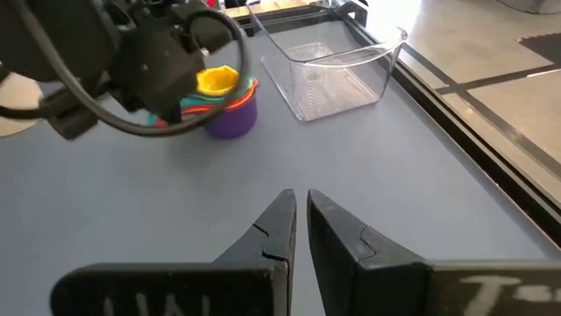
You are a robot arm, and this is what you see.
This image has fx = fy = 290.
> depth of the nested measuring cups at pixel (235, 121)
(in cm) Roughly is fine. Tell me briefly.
Somewhere near 39 cm.
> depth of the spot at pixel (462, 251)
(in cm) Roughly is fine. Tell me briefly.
Somewhere near 29 cm.
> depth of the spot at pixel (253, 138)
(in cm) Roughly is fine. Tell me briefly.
Somewhere near 42 cm.
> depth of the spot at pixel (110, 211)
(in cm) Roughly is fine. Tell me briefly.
Somewhere near 34 cm.
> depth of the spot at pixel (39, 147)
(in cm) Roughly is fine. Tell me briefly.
Somewhere near 42 cm.
